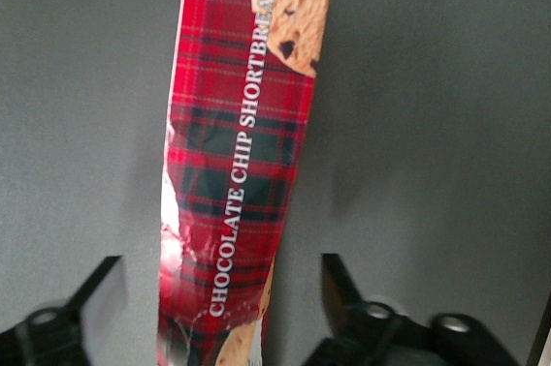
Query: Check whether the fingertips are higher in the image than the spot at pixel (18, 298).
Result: Yes.
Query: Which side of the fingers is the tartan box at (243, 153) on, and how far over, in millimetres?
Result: Just about 11 millimetres to the right.
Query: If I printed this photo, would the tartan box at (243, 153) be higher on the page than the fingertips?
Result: Yes.
